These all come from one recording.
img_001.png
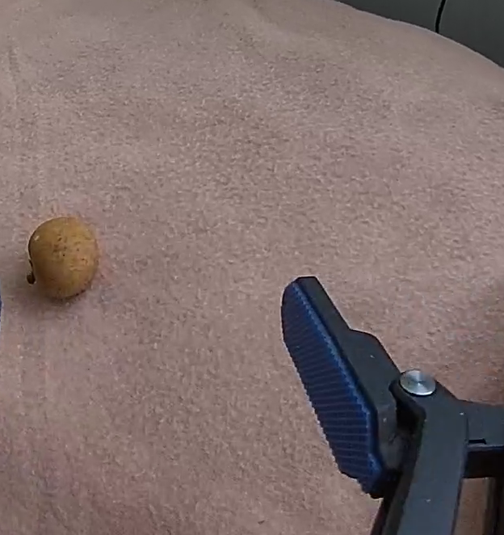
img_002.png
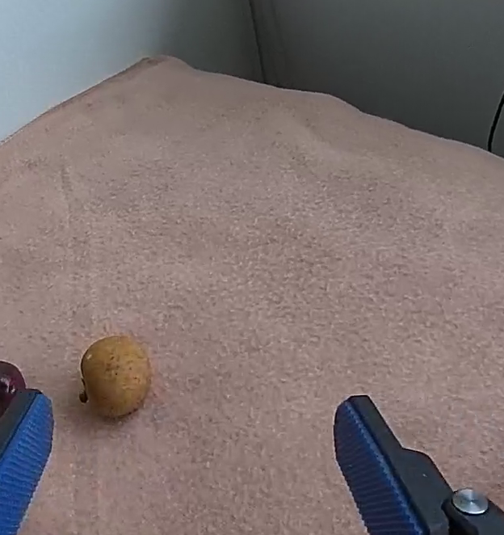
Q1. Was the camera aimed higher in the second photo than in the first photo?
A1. yes

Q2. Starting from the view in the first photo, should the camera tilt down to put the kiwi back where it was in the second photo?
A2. no

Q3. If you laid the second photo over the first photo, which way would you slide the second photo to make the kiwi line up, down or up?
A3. up

